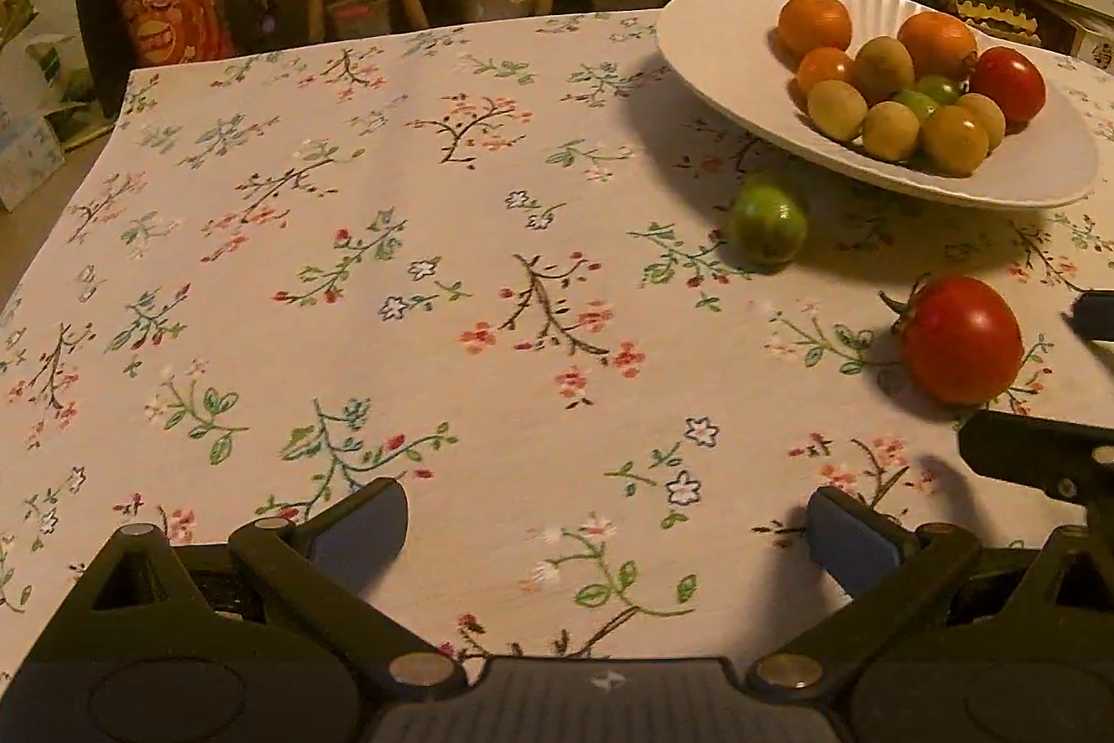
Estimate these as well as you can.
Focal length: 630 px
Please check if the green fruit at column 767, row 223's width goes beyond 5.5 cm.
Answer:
nope
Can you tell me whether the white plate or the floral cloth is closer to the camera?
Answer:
The floral cloth, it seems.
